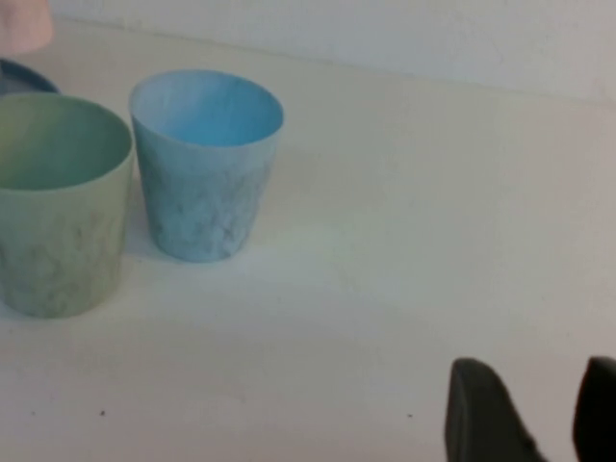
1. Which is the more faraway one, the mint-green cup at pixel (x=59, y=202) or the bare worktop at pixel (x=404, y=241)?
The bare worktop.
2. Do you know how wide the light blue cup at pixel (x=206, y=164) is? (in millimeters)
Approx. 73 millimeters.
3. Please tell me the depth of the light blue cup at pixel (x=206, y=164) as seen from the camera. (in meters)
Approx. 0.289 meters.
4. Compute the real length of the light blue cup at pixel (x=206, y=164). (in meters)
Approx. 0.109 meters.
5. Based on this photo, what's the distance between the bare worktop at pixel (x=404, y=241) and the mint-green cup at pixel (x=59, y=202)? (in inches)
Approx. 9.0 inches.
